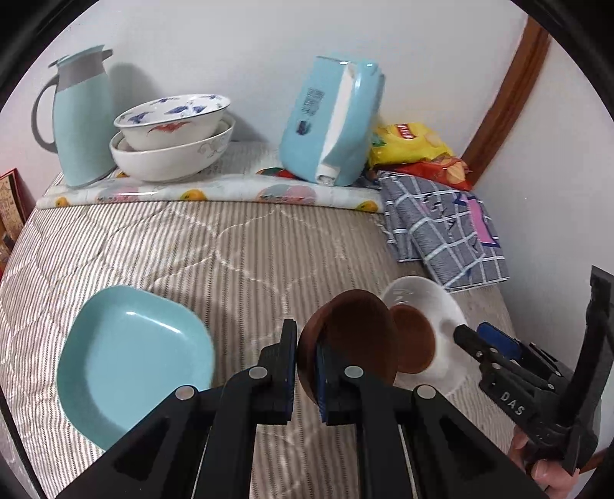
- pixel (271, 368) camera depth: 8.3 cm
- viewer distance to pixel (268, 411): 6.5 cm
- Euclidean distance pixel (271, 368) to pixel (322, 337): 3.0 cm
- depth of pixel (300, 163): 32.9 cm
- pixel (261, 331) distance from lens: 21.5 cm
